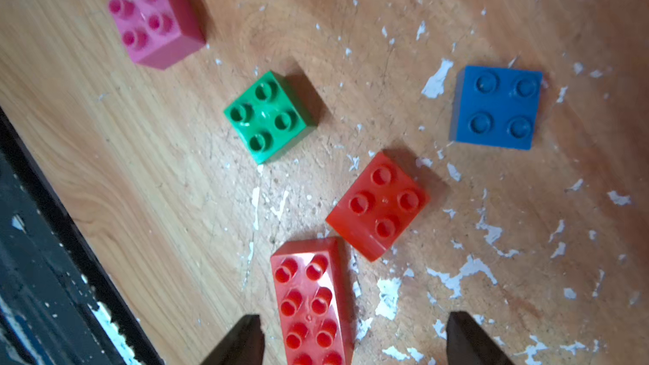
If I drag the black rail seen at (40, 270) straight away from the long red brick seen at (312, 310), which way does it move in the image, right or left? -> left
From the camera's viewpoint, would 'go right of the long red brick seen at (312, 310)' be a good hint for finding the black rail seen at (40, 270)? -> no
